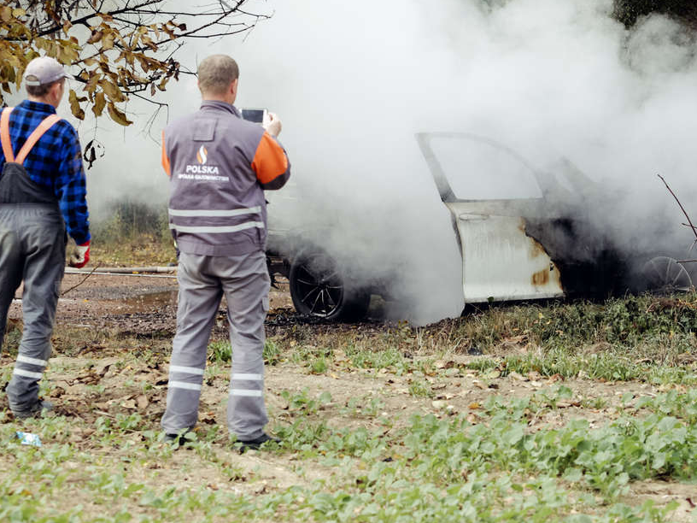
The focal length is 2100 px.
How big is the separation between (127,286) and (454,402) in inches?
556

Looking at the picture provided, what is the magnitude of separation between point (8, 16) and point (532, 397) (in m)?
3.87

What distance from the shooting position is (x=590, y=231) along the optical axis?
15.4 m

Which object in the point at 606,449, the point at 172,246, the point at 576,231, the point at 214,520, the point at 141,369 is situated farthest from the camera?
the point at 172,246

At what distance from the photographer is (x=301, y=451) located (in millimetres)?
9318

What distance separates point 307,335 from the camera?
1628cm

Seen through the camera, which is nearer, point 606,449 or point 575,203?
point 606,449

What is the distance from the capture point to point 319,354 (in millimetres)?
14162

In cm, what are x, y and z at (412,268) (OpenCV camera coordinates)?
(52, 6, 1684)

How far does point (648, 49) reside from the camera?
19.6m

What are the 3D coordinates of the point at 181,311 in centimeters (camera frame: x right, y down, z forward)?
(-76, 23, 957)

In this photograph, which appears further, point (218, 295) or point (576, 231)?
point (576, 231)

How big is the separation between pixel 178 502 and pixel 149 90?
9104 millimetres

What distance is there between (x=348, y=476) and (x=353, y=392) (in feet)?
10.6

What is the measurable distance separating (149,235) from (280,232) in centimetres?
1636

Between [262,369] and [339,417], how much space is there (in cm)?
147

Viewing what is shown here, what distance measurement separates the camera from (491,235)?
14933 millimetres

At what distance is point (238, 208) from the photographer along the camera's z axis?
30.7ft

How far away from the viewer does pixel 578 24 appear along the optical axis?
1932 cm

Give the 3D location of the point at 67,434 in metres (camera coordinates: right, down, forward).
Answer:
(-1.26, 0.77, 9.48)

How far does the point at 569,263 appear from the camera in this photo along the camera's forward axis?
50.4ft

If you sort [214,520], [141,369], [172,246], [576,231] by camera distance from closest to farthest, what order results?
[214,520]
[141,369]
[576,231]
[172,246]

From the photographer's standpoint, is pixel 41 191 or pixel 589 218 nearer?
pixel 41 191
